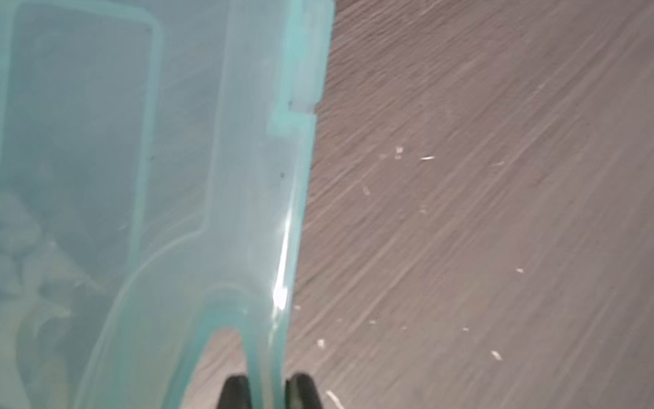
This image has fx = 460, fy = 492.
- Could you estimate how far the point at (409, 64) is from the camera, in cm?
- approx. 22.8 centimeters
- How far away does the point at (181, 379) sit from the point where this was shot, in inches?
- approx. 6.5 inches
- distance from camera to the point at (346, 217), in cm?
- approx. 20.4 centimeters
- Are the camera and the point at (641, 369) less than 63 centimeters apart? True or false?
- true
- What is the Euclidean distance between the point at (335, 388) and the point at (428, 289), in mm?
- approx. 64 millimeters
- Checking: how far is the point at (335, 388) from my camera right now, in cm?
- approx. 19.9 centimeters
